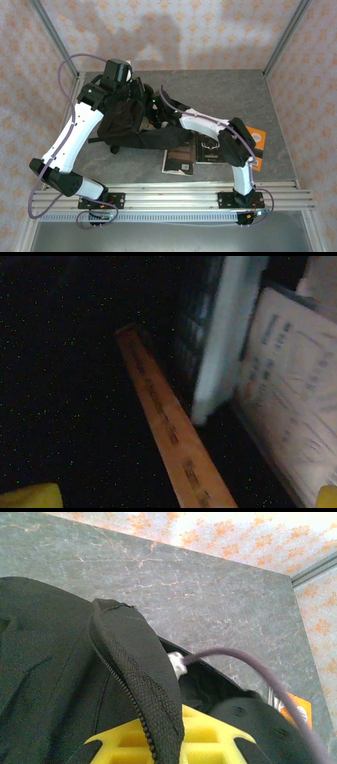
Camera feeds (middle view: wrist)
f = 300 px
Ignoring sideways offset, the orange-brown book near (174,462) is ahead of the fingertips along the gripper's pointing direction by 2.4 cm.
